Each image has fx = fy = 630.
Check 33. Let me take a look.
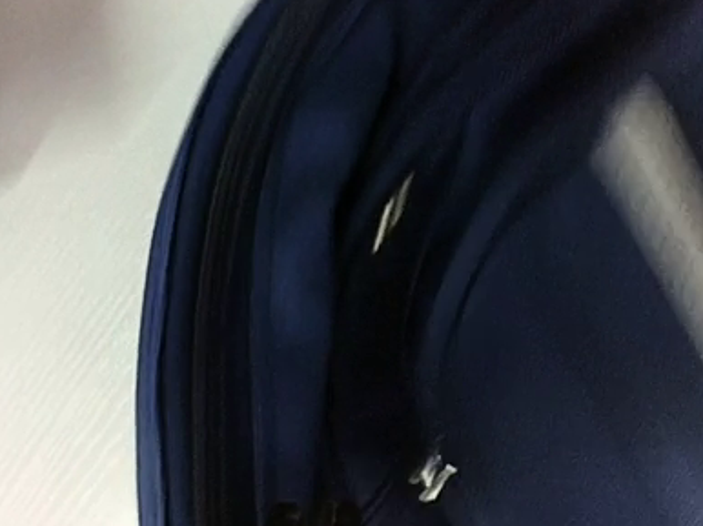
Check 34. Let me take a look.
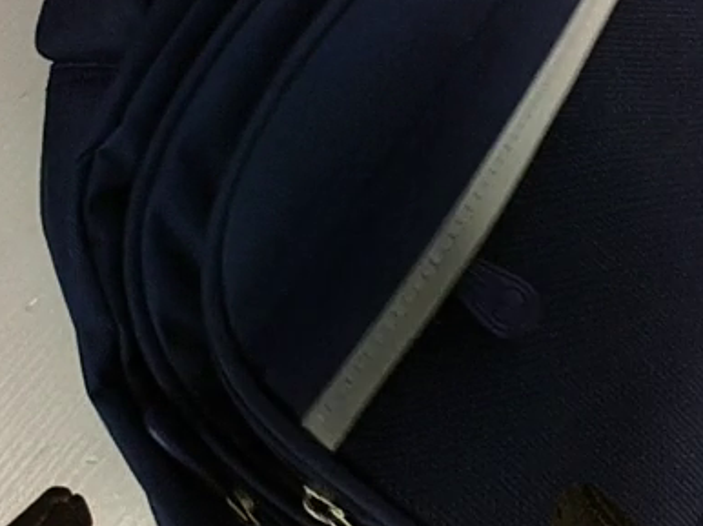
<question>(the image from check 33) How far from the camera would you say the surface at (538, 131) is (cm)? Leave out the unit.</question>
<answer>19.1</answer>
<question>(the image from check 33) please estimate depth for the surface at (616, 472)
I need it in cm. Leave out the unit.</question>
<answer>18.5</answer>
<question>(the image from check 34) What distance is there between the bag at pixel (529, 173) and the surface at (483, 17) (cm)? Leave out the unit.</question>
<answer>4.4</answer>
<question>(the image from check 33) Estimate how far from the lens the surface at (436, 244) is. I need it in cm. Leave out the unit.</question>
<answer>19.4</answer>
